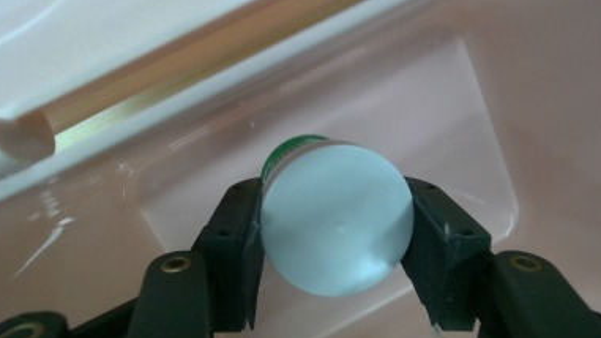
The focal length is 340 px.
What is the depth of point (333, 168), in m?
0.09
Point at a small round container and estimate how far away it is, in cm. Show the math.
Location: (336, 204)
Edges: (336, 141), (336, 296)
Size in pixels = 296 - 141 = 155 px
True size: about 4.0 cm
Depth = focal length * true size / size in pixels = 340 * 4.0 / 155 = 8.8 cm
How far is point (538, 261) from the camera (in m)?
0.07
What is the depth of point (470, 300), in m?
0.07
